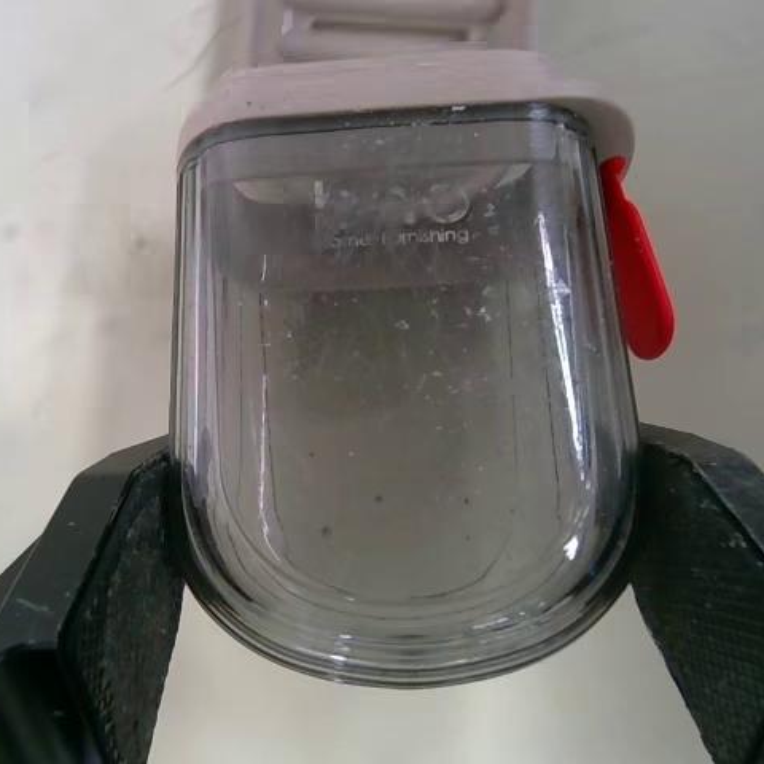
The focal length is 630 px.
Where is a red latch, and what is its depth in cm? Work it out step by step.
Location: (637, 279)
Opposite edges: (616, 158), (656, 357)
Apparent size = √((656 − 616)² + (357 − 158)²) = 203 px
Actual size ≈ 3.2 cm
Depth = focal length × actual size ÷ apparent size = 630 × 3.2 ÷ 203 = 9.9 cm
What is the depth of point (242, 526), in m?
0.08
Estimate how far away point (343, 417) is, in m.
0.09
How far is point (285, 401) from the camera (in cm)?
8.6
